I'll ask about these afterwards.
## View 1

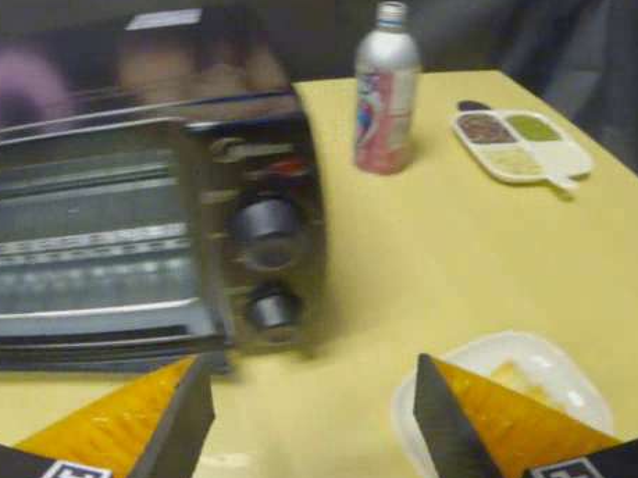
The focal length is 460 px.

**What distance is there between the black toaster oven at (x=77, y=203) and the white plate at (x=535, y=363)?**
0.411 m

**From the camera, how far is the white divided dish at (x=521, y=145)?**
0.484 m

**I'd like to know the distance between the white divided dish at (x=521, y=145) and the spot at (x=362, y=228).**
0.240 m

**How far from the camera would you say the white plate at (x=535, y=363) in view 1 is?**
0.291 m

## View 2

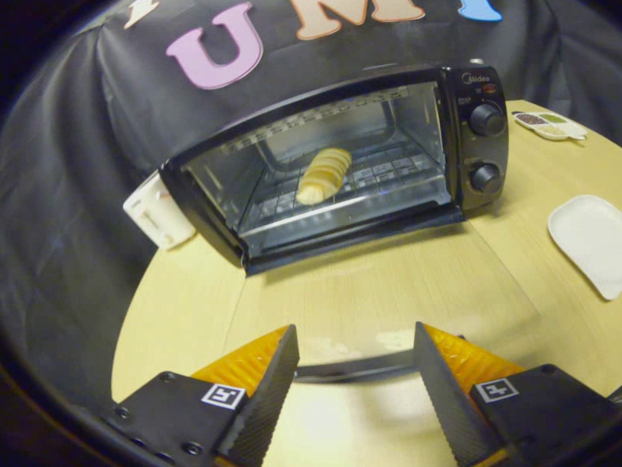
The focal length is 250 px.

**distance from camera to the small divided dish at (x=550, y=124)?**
0.298 m

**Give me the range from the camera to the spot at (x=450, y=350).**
0.094 m

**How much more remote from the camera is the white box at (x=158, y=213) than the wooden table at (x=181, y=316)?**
0.098 m

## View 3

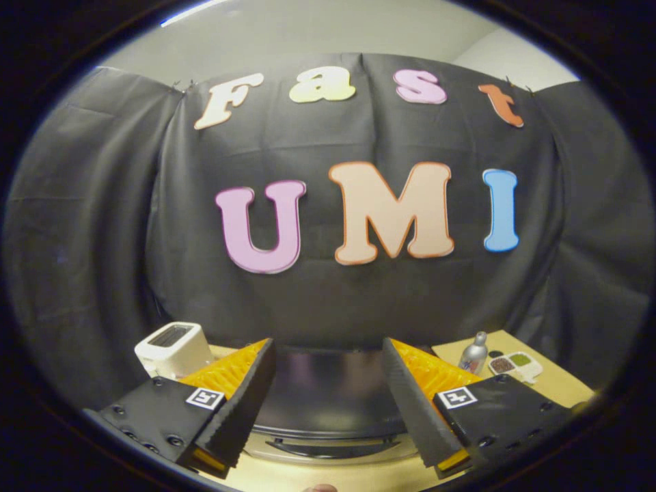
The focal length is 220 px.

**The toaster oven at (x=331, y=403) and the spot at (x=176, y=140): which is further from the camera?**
The spot at (x=176, y=140)

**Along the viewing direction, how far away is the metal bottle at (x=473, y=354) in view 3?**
0.351 m

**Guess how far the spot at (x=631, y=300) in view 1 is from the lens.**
0.332 m

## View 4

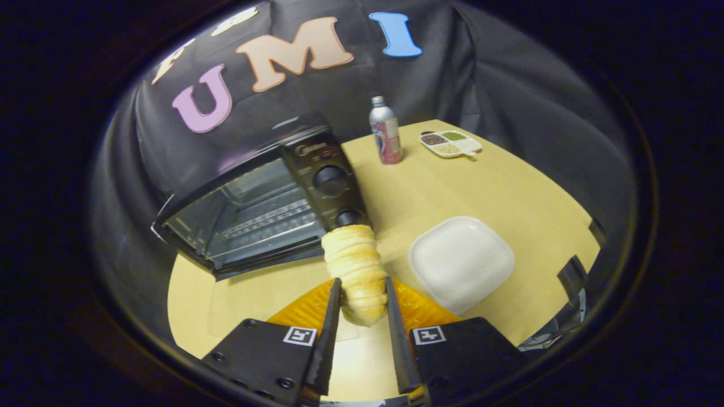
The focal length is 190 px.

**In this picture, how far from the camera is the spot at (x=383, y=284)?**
0.130 m

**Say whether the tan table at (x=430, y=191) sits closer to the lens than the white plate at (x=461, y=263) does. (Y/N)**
N

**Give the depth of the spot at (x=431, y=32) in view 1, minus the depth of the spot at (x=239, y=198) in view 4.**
0.269 m

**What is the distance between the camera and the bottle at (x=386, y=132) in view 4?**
0.395 m

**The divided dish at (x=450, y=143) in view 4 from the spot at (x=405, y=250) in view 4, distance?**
0.369 m

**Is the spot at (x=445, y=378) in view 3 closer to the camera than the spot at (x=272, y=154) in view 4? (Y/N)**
Y

